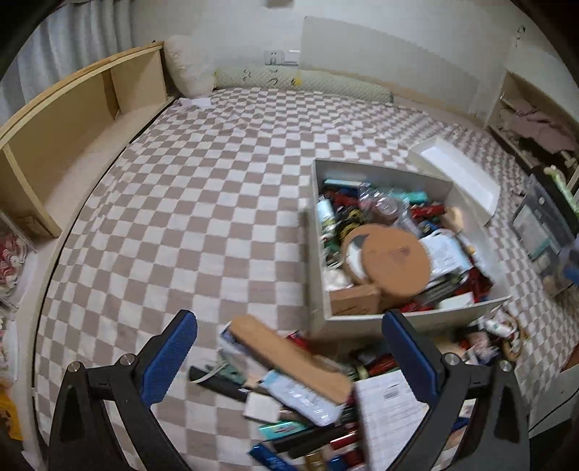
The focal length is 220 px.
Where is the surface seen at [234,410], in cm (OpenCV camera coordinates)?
(-6.4, 19.7, 21.2)

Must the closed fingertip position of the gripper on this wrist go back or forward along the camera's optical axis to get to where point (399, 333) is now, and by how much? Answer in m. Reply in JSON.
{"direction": "back", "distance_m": 0.043}

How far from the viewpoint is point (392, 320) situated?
0.095 m

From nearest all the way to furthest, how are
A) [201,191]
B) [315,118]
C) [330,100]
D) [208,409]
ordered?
[208,409], [201,191], [315,118], [330,100]

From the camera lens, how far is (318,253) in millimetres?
250

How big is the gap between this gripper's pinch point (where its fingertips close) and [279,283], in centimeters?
20.5

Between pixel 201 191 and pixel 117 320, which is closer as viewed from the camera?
pixel 117 320

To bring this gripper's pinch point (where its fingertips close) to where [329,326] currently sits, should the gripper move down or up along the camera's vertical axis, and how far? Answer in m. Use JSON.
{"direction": "down", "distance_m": 0.044}

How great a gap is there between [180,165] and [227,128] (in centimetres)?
20.8

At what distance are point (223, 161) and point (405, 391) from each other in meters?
0.575

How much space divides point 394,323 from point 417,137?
900 mm

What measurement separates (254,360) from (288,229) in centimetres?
23.1

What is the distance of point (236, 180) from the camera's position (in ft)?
1.512

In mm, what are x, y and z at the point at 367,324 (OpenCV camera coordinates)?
(84, 80, 211)

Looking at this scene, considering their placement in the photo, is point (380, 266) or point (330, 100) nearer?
point (380, 266)

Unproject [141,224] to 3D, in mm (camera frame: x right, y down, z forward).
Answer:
(-277, -45, 356)

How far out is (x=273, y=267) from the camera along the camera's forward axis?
1.148 ft

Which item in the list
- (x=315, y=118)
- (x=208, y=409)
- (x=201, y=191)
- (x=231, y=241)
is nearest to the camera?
(x=208, y=409)

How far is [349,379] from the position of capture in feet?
0.777

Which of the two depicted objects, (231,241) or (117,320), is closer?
(117,320)

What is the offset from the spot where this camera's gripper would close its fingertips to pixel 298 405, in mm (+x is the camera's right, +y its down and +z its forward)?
(13, 137, 69)

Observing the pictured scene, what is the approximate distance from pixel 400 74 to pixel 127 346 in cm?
152.6

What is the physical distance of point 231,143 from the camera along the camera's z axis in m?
0.540

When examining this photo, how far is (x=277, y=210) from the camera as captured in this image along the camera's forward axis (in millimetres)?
423

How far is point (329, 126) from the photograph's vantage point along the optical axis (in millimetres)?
641

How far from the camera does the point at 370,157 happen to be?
555 mm

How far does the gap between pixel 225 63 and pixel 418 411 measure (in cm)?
139.8
